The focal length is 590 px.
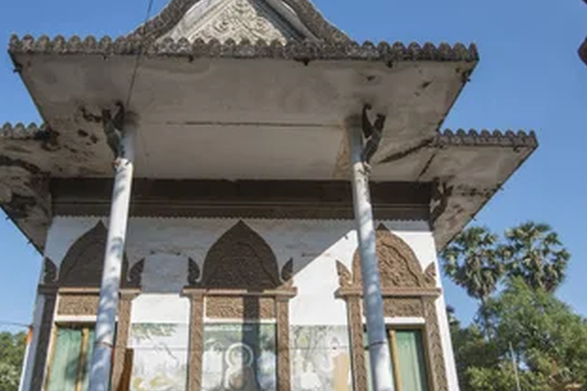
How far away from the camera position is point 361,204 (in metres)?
8.24

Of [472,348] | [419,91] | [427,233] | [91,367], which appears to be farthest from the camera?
[472,348]

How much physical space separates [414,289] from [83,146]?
5.92 metres

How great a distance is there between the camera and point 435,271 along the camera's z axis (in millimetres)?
10043

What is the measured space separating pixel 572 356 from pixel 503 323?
10.6ft

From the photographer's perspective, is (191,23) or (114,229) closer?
(114,229)

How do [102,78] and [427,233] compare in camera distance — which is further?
[427,233]

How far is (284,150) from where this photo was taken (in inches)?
386

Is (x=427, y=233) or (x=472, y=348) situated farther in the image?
(x=472, y=348)

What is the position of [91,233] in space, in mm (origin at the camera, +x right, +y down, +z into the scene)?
(-3494, 655, 9850)

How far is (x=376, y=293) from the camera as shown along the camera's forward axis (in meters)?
7.72

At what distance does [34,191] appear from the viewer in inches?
417

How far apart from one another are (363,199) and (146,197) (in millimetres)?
4089

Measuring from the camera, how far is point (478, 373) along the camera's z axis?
90.7 ft

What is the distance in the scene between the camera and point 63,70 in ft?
25.8

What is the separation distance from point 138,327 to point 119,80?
3906mm

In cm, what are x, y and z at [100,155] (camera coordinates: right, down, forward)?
(-327, -67, 972)

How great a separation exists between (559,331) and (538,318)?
39.9 inches

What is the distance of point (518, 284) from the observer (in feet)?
100

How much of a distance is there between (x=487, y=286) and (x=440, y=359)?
2550 centimetres

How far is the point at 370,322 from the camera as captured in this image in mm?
7526

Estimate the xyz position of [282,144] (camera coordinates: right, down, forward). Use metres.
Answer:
(-0.21, -0.82, 9.66)

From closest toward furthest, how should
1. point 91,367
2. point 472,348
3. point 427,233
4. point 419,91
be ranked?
point 91,367 → point 419,91 → point 427,233 → point 472,348
